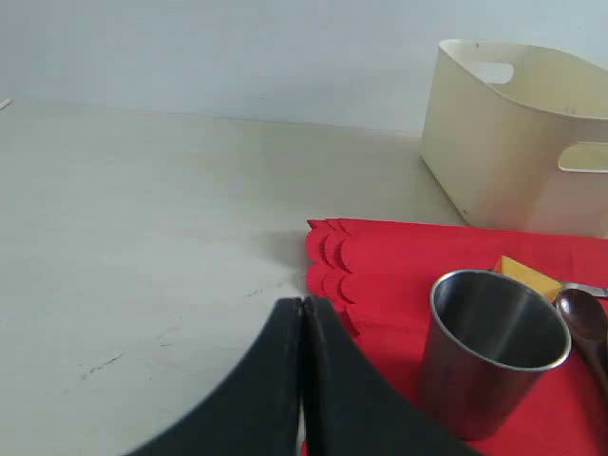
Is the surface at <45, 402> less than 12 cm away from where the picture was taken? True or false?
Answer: False
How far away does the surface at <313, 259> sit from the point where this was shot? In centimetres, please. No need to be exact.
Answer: 41 cm
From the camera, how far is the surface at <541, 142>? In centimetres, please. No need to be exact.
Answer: 39 cm
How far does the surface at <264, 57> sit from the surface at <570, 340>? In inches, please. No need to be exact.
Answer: 20 in
